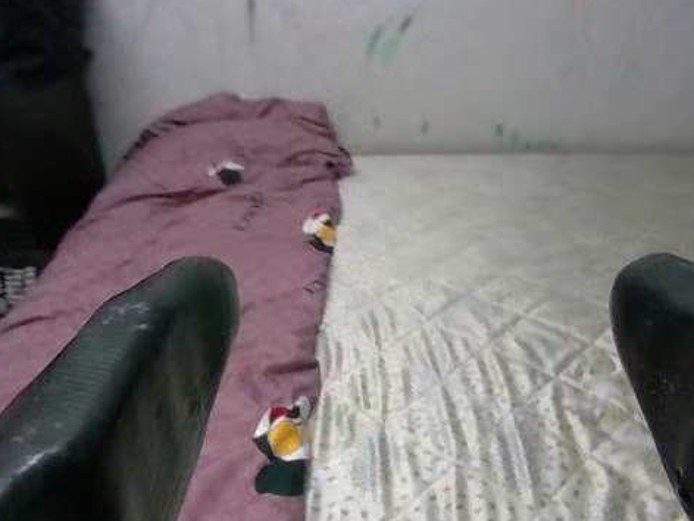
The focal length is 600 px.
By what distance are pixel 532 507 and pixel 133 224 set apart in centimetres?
78.0

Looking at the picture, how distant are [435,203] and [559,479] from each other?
0.67 metres

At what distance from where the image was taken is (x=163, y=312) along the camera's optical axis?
0.08 metres

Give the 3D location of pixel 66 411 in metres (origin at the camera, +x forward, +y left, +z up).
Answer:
(0.063, 0.028, -0.015)

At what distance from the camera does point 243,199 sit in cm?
109.9

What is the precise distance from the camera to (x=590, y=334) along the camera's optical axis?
0.76m

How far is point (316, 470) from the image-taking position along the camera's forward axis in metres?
0.58

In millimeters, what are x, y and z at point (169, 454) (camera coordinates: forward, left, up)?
(78, 22, -25)

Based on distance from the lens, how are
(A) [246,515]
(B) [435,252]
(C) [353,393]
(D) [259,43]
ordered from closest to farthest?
(A) [246,515] < (C) [353,393] < (B) [435,252] < (D) [259,43]

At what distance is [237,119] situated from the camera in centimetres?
131.5

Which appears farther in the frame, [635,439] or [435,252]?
[435,252]

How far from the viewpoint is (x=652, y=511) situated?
0.52m

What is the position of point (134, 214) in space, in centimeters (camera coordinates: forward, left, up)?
(106.1, 36.5, 8.0)

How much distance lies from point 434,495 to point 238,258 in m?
0.50

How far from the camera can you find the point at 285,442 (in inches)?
23.13

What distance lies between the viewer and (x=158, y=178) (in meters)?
1.14

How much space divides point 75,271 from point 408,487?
24.26 inches

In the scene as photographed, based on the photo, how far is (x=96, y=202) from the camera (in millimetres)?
1109

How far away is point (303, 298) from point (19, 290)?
64.1 centimetres

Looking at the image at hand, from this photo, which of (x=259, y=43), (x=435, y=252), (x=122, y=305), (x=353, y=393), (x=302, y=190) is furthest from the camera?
(x=259, y=43)

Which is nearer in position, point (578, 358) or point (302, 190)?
point (578, 358)

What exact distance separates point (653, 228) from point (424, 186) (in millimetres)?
449

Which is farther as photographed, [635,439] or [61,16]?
[61,16]
